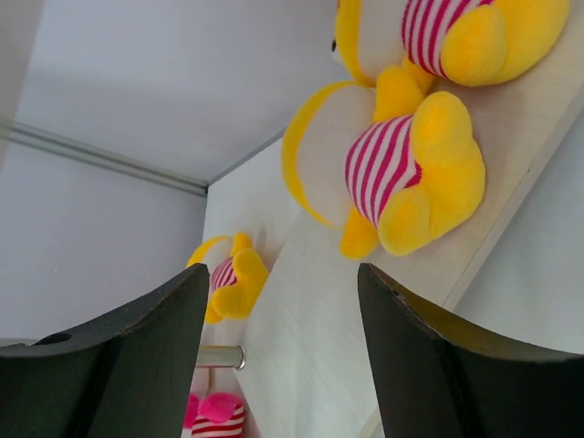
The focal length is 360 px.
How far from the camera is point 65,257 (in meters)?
0.668

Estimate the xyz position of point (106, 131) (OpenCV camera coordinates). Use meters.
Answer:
(-0.345, -0.168, 0.659)

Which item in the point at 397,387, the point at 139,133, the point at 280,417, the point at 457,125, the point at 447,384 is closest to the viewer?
the point at 447,384

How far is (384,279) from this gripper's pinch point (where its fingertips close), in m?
0.044

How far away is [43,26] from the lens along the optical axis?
435 millimetres

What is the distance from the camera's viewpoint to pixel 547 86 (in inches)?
8.97

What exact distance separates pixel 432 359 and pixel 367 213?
0.185 metres

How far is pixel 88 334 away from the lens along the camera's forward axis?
76 millimetres

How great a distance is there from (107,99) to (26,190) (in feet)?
0.830

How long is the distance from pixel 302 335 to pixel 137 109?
465mm

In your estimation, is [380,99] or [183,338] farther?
[380,99]

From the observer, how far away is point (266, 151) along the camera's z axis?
24.96 inches

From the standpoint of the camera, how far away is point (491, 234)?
0.235 metres

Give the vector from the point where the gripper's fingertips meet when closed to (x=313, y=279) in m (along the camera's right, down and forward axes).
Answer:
(0.026, 0.038, 0.216)

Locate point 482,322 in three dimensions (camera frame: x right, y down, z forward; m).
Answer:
(0.152, 0.080, 0.282)

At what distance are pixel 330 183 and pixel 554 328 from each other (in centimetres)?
18.7

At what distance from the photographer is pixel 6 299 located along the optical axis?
603 millimetres

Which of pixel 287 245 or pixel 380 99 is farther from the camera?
pixel 287 245

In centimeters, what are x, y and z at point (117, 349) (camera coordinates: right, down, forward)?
(-3.4, 2.5, 6.9)

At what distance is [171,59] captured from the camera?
481 mm

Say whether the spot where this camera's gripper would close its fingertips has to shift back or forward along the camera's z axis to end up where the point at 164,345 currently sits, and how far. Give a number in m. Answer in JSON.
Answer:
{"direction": "back", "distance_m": 0.054}

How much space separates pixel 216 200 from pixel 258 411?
0.472 metres

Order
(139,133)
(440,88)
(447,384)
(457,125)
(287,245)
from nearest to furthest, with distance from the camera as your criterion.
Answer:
1. (447,384)
2. (457,125)
3. (440,88)
4. (287,245)
5. (139,133)

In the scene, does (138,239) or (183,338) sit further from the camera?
(138,239)

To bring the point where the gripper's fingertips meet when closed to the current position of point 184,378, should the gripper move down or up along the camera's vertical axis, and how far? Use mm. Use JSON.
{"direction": "down", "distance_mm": 30}

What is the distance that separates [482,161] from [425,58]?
8.2 centimetres

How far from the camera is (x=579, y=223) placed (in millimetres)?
247
